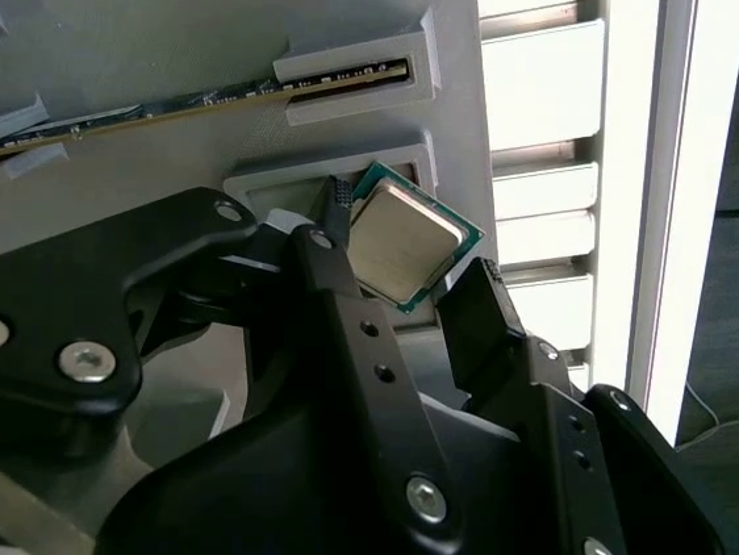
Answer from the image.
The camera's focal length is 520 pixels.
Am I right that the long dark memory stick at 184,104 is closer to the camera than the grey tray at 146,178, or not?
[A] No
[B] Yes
[B] Yes
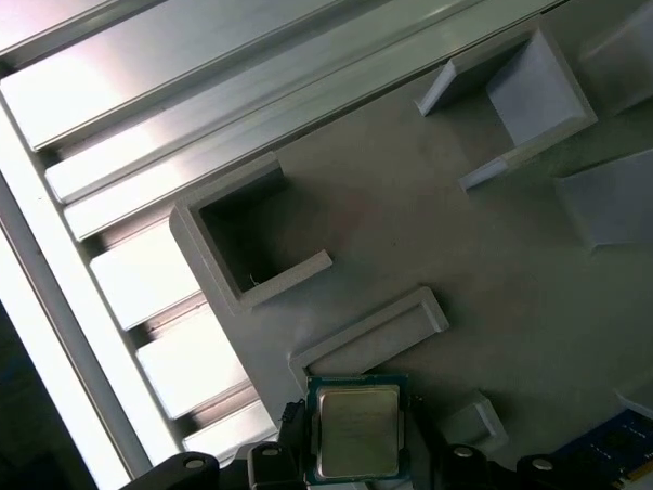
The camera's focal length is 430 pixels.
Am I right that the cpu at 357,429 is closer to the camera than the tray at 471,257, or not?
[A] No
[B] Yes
[B] Yes
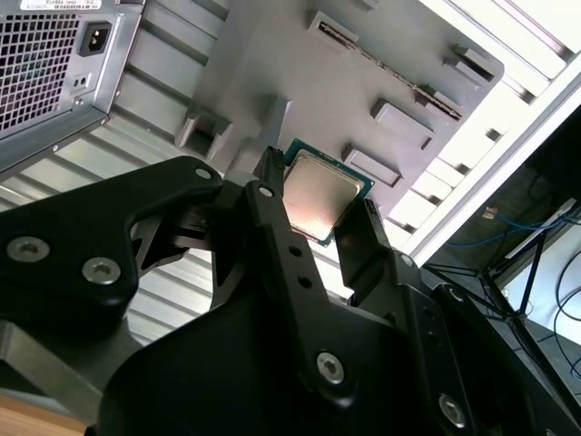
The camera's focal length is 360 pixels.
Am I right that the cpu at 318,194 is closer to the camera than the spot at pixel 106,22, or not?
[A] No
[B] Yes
[B] Yes
